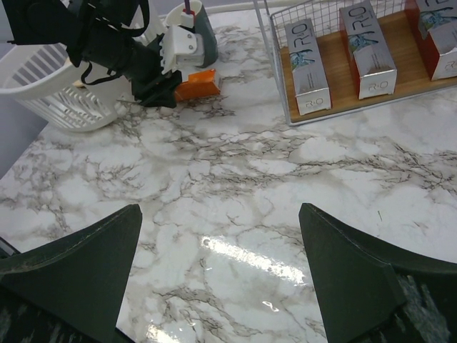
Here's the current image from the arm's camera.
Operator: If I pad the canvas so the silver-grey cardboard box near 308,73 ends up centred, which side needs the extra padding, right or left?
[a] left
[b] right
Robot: b
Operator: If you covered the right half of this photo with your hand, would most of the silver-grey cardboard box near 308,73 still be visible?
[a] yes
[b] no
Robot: b
